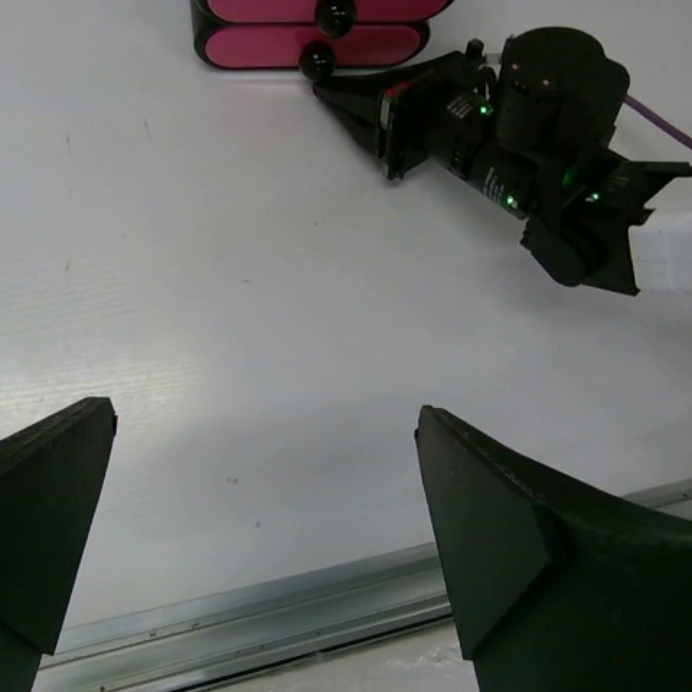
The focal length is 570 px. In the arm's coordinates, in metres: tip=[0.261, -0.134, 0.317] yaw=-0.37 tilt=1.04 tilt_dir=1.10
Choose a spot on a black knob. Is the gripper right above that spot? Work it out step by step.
Black knob: pixel (317, 61)
Going straight down, the gripper lands at: (209, 428)
Error right in the picture ≈ 0.076 m
Error up in the picture ≈ 0.296 m
Picture right, in the arm's axes = (cos(yaw), sin(yaw)) = (cos(-0.37), sin(-0.37)) = (0.932, -0.362)
Picture up, in the arm's axes = (-sin(yaw), cos(yaw)) = (0.362, 0.932)
Move = error right × picture right + error up × picture up = 0.076 × (0.932, -0.362) + 0.296 × (0.362, 0.932) = (0.178, 0.248) m
Goal = tip + move = (0.261, -0.134) + (0.178, 0.248) = (0.439, 0.114) m
Length of the move = √(0.178² + 0.248²) = 0.305 m
Lined up (within 0.02 m)? 0.305 ≥ 0.02, so no
